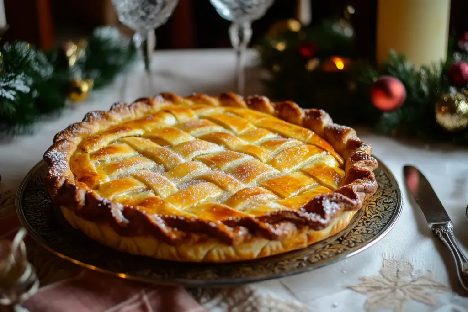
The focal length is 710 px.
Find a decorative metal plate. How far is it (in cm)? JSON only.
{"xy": [204, 273], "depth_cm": 55.2}
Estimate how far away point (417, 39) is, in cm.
85.4
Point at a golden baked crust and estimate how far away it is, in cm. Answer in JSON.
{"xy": [210, 177], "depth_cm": 63.9}
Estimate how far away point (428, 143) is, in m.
0.824
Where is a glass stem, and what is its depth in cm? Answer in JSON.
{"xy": [240, 49], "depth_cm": 96.4}
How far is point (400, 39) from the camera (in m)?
0.861
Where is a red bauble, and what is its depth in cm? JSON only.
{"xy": [387, 93], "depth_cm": 80.2}
